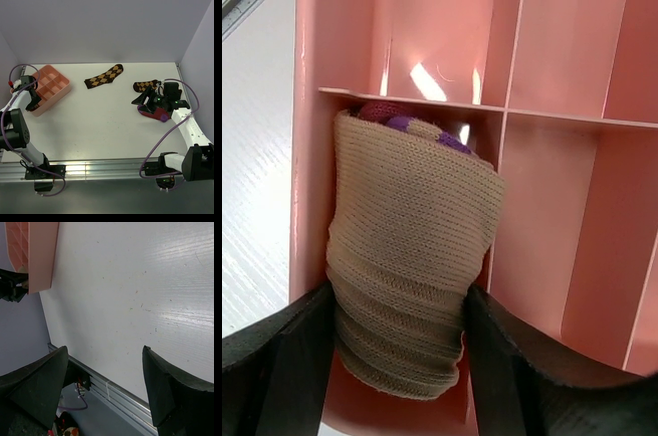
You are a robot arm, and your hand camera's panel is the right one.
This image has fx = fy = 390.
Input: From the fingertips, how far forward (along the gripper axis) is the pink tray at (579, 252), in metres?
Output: approx. 0.043 metres
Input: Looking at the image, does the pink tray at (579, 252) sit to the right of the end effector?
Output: yes
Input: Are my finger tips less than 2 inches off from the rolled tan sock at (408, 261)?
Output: yes
